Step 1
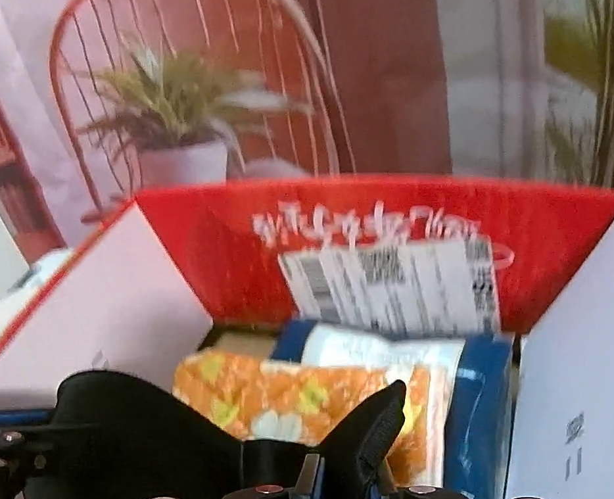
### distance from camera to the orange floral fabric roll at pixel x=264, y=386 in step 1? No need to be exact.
265 mm

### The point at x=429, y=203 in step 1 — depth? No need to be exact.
258 mm

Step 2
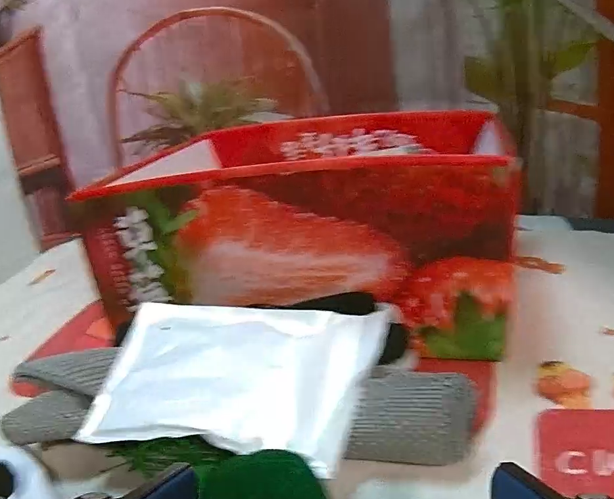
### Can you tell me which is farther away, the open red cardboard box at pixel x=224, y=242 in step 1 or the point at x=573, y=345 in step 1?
the open red cardboard box at pixel x=224, y=242 in step 1

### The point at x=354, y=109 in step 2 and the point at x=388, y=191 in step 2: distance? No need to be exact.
489 mm

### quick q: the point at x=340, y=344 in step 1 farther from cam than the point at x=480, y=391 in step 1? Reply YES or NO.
YES

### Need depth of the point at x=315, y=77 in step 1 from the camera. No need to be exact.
494 mm

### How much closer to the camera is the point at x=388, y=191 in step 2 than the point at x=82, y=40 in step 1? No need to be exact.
286 mm

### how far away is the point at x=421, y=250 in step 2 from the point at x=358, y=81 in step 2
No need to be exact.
496 mm

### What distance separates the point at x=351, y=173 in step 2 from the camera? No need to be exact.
276 mm

